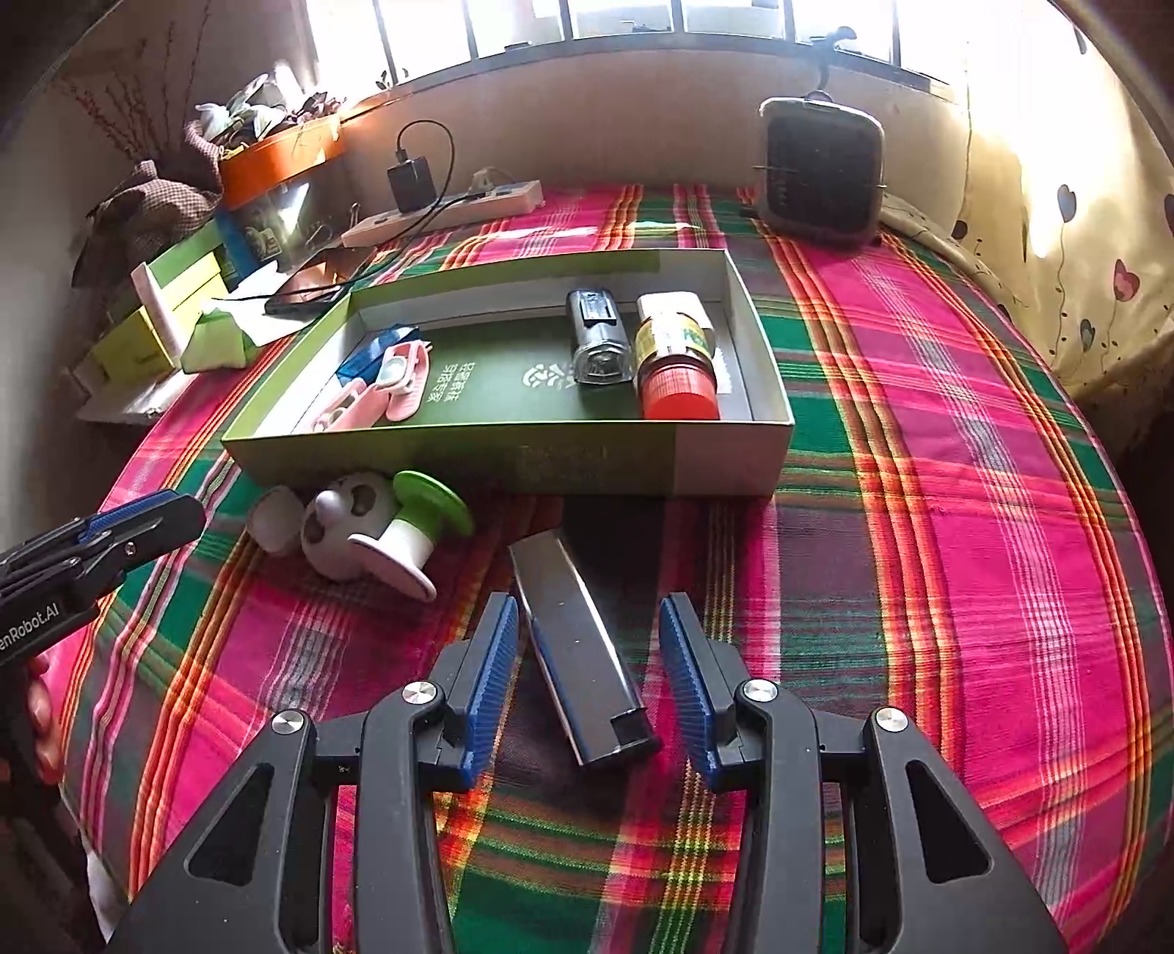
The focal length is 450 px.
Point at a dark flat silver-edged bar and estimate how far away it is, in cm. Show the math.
Position in the image: (588, 660)
Opposite edges: (539, 665), (609, 637)
Span in the image = √((609 − 539)² + (665 − 637)²) = 75 px
True span ≈ 2.1 cm
Depth = focal length × true span ÷ span in the image = 450 × 2.1 ÷ 75 = 12.6 cm
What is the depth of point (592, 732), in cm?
10.2
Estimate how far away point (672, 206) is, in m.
0.392
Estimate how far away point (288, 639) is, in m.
0.137
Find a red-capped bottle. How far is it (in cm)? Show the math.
Position in the image: (676, 359)
Opposite edges: (637, 370), (713, 363)
Span in the image = √((713 − 637)² + (370 − 363)²) = 76 px
True span ≈ 2.9 cm
Depth = focal length × true span ÷ span in the image = 450 × 2.9 ÷ 76 = 17.2 cm
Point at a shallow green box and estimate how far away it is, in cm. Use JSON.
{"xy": [410, 444], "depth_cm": 14.9}
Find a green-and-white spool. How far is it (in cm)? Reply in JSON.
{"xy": [421, 532], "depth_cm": 13.6}
